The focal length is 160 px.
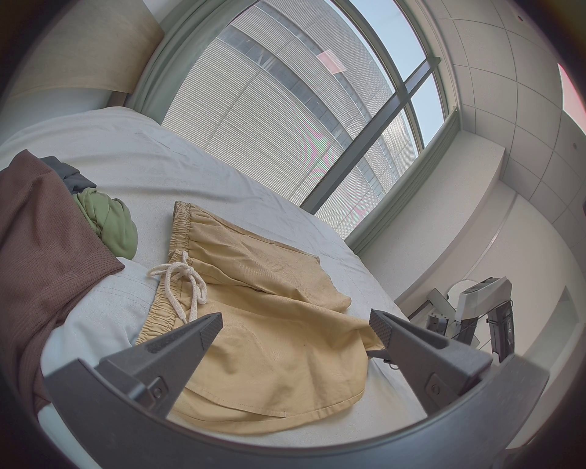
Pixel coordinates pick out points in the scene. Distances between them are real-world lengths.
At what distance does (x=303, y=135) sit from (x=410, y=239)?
1.703 m

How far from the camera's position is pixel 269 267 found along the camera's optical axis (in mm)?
331

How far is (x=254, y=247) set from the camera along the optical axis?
364 mm

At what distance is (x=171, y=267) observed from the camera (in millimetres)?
162

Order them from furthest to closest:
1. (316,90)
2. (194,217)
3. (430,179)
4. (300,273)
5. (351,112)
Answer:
(430,179)
(351,112)
(316,90)
(300,273)
(194,217)

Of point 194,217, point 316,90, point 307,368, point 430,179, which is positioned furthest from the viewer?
point 430,179

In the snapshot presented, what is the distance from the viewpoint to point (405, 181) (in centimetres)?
157.7

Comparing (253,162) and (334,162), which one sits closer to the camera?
(253,162)

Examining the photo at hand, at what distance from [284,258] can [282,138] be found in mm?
1043

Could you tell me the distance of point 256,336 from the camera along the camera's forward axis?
191 millimetres

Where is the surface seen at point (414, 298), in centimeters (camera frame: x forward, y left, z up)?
(192.9, -184.1, -96.1)

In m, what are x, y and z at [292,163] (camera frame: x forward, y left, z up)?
(1.249, 0.003, 0.598)

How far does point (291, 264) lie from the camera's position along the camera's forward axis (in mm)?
409

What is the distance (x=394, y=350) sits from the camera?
0.199 feet

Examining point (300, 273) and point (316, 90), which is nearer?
point (300, 273)

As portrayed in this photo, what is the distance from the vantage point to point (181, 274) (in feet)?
0.566

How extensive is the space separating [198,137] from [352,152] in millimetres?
1260

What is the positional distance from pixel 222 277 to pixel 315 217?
4.138 feet

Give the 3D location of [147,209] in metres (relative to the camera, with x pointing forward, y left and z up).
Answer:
(0.226, 0.268, 0.046)

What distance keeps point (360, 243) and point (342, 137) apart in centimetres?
126.1

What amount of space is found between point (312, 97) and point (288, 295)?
1.357m

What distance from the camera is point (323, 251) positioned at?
0.739 m

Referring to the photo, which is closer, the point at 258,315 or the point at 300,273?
the point at 258,315
